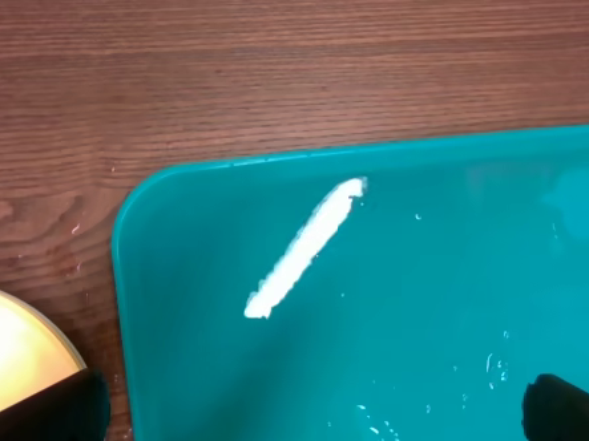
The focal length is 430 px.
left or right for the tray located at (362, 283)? Easy: right.
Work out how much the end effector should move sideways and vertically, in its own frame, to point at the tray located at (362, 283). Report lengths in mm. It's 30 mm to the right and 81 mm down.
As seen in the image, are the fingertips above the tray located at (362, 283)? No.
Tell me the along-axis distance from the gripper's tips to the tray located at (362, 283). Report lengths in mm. 176 mm or so.
